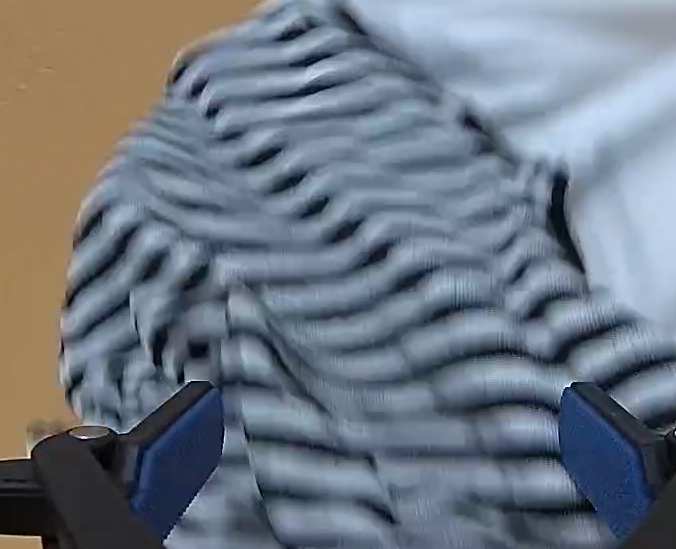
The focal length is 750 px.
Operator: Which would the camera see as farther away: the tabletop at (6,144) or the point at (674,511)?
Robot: The tabletop at (6,144).
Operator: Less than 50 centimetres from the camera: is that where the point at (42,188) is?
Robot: Yes.
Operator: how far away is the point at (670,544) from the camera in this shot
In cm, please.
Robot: Its depth is about 7.1 centimetres.
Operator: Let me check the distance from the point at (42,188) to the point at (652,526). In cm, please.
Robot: About 30.9 centimetres apart.
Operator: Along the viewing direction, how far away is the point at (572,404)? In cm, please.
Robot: Somewhere near 12.3 centimetres.
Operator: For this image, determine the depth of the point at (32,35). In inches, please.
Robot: The point at (32,35) sits about 16.8 inches away.
